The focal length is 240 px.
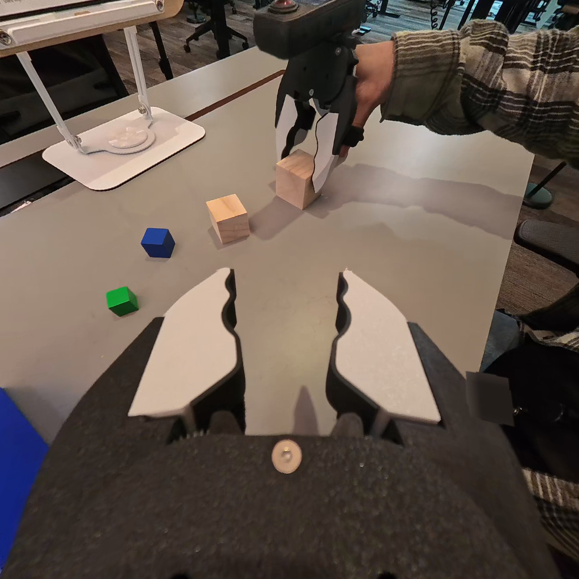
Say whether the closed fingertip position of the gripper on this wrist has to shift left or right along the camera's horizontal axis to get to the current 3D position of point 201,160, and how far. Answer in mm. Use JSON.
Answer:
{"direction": "left", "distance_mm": 146}

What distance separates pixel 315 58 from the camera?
255 millimetres

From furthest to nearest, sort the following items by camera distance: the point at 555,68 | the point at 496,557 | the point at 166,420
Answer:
1. the point at 555,68
2. the point at 166,420
3. the point at 496,557

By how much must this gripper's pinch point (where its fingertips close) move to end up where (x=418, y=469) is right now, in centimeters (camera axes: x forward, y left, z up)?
(-9.5, -2.6, -4.6)

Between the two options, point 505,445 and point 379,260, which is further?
point 379,260

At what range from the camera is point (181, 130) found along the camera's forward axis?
0.45 metres

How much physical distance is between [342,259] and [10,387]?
0.35 meters

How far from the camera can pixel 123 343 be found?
0.24m

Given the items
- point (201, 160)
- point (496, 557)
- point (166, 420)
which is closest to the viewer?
point (496, 557)

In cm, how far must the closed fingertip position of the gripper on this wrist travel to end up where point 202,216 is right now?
24.8

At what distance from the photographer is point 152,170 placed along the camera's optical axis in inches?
15.27

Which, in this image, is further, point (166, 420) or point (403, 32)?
point (403, 32)

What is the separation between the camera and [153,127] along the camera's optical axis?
0.45 m

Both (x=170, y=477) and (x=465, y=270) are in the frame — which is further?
(x=465, y=270)

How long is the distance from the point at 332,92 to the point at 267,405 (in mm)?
324

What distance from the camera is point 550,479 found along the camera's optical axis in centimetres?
22.6

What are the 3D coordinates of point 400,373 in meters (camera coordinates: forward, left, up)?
(0.072, -0.033, -0.025)

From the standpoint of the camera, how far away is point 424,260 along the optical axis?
31.7 cm

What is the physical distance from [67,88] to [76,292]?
1.06 meters

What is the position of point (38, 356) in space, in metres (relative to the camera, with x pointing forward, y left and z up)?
(0.232, 0.240, -0.064)

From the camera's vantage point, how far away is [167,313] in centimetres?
9.2

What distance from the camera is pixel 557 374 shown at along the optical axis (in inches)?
10.83

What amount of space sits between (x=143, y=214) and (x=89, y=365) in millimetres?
205

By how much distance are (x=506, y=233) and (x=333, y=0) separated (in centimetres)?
35.0

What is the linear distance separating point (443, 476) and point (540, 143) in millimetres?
423

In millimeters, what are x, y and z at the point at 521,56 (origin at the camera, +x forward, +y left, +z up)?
(253, -241, 243)

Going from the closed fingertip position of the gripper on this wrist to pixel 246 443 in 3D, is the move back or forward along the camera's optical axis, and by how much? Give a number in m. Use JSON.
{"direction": "back", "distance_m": 0.093}
